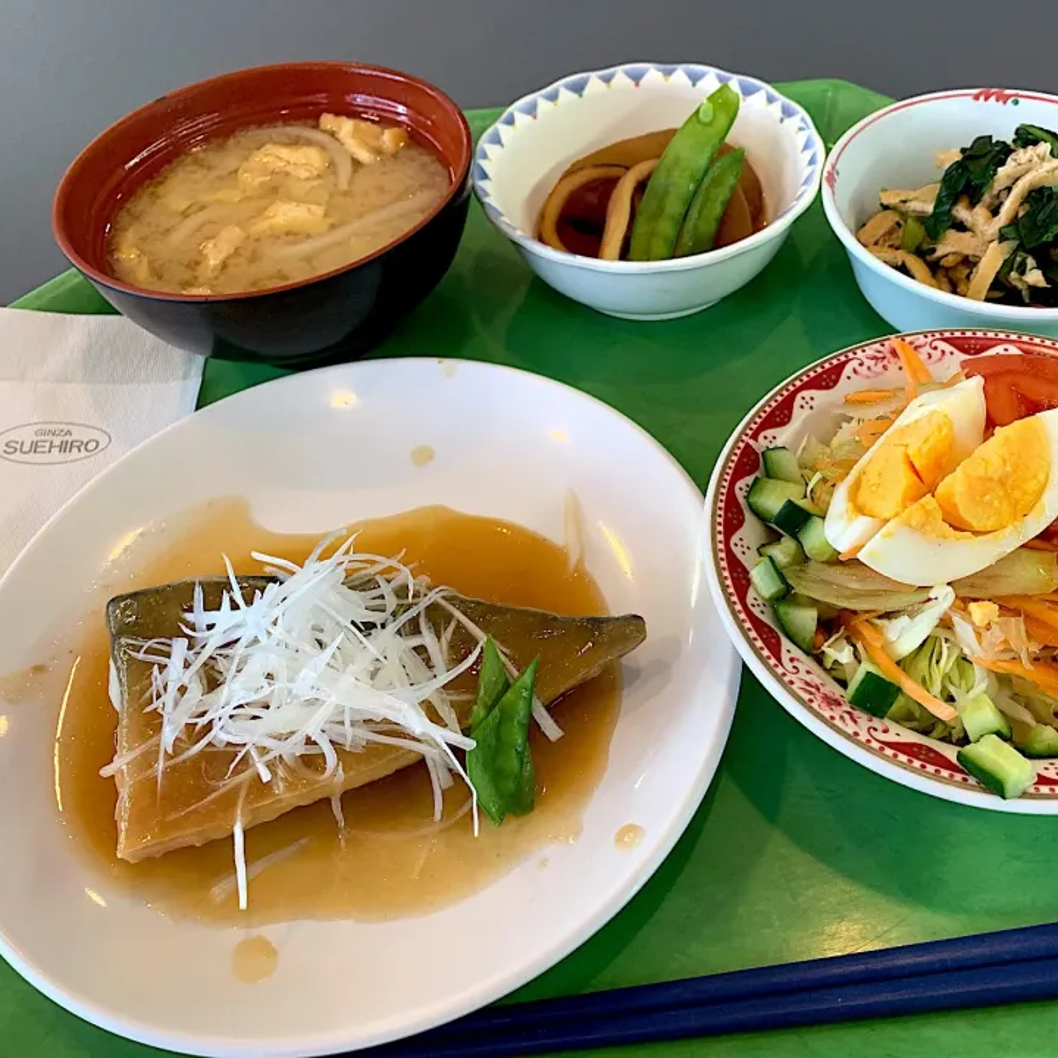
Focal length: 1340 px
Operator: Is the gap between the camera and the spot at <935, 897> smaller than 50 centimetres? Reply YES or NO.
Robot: YES
